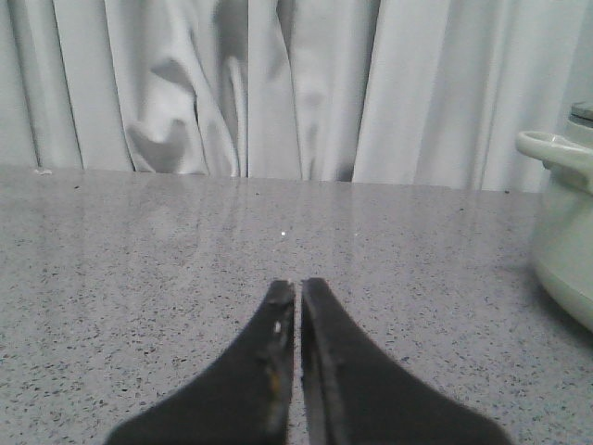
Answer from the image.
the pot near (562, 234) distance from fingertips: 251 mm
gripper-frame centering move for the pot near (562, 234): 174 mm to the right, 51 mm down
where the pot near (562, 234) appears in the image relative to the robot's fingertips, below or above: above
